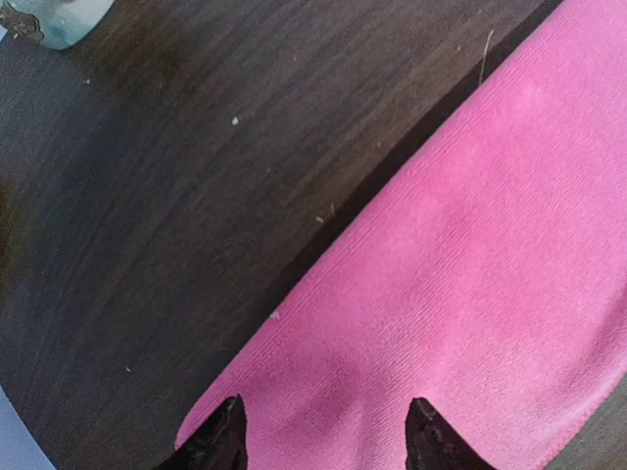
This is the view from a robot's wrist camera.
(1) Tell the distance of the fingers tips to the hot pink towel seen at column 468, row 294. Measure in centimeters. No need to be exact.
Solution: 7cm.
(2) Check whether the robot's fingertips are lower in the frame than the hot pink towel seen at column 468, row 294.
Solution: Yes.
